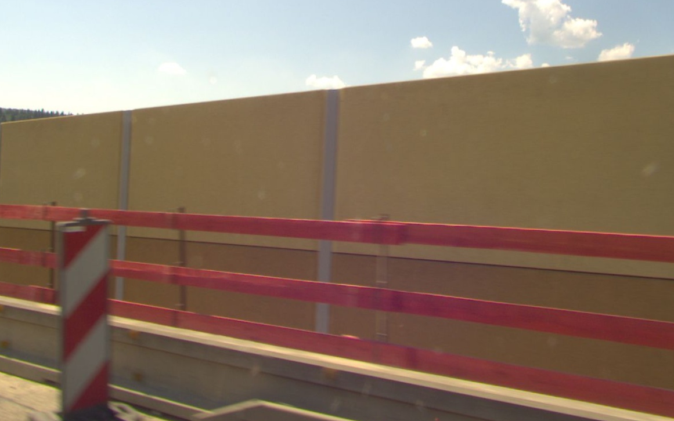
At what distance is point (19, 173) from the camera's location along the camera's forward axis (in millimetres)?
13768

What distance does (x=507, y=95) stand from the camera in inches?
292

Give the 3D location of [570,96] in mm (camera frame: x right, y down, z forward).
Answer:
(2903, -1366, 7004)

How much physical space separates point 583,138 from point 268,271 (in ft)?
17.3

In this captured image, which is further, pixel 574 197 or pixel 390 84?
pixel 390 84

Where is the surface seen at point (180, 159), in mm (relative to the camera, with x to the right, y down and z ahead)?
(-2973, -942, 10754)

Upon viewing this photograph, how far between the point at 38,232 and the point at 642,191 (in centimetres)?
1251

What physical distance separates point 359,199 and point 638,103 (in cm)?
396

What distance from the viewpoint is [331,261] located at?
9002 millimetres

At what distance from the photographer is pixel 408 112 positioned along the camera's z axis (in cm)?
818

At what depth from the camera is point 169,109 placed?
35.7 ft

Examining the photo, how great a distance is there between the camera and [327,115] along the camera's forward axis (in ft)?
29.4

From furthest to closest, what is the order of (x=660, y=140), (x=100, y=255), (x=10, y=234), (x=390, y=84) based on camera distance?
(x=10, y=234), (x=390, y=84), (x=660, y=140), (x=100, y=255)

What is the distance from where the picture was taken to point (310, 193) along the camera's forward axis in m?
9.18

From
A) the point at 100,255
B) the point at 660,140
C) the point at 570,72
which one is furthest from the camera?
the point at 570,72

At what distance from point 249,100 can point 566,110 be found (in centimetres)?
521

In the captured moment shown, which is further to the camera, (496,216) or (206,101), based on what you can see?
(206,101)

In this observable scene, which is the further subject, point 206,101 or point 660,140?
point 206,101

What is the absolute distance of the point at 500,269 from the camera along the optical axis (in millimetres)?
7539

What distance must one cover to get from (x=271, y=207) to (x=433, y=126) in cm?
314

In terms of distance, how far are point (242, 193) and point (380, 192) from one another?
2.71 metres

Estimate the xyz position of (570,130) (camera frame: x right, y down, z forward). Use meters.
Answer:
(2.90, -0.96, 7.02)

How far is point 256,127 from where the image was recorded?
383 inches
